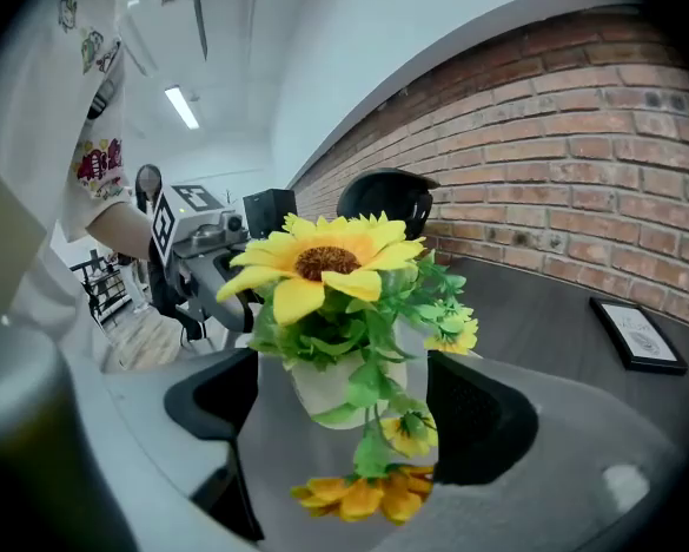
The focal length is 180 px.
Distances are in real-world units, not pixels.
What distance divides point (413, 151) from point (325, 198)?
1.07 m

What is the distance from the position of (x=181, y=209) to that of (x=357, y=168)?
1.06 metres

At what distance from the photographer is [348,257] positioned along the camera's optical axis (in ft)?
0.33

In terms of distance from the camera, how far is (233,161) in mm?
2952

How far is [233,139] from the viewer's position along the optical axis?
9.000 feet

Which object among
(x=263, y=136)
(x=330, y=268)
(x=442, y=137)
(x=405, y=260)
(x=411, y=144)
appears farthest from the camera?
(x=263, y=136)

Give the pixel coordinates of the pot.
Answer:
[323,393]

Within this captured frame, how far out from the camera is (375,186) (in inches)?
14.61

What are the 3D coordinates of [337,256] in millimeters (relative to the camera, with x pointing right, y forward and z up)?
(-4, 93, 10)

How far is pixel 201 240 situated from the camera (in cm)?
15.3

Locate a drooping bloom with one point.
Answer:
[357,493]

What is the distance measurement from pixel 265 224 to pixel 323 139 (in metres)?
1.04

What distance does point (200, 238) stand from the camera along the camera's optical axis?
15.1cm

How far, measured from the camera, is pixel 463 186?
47.7 centimetres

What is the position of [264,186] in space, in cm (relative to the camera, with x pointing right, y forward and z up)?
(-175.0, 342.7, 193.4)

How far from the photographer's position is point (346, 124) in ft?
2.55

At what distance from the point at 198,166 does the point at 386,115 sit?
4148 millimetres

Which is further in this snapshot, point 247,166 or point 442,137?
point 247,166

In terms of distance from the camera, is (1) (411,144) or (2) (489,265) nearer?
(2) (489,265)
